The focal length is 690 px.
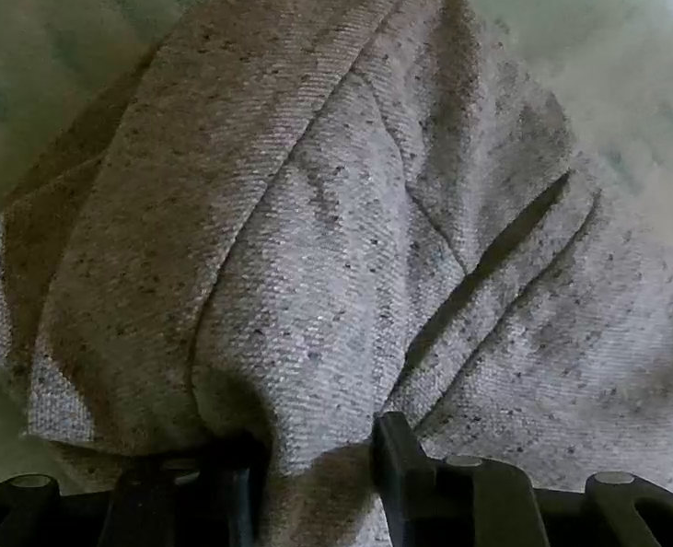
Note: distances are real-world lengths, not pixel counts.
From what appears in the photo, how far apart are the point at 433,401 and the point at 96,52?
129 millimetres

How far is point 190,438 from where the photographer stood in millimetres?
126

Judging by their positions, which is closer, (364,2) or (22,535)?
(22,535)

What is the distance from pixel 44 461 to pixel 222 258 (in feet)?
0.204

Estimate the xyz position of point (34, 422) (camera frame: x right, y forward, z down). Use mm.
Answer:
(-60, 124, 30)

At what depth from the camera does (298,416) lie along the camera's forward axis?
0.122m

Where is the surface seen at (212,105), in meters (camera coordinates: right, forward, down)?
(-0.025, 0.135, -0.034)

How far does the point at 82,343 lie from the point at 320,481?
0.173 ft

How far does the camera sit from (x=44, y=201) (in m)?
0.141

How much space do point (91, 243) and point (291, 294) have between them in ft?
0.133

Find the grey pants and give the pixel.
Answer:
[328, 215]

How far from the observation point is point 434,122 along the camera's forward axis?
0.158 meters

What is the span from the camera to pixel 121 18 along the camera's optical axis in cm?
18.0

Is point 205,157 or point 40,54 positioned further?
point 40,54

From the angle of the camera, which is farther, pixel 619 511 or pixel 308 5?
pixel 308 5

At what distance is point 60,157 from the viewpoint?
15.7 centimetres

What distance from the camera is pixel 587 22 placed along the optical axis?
0.266m

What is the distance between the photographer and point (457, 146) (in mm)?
158
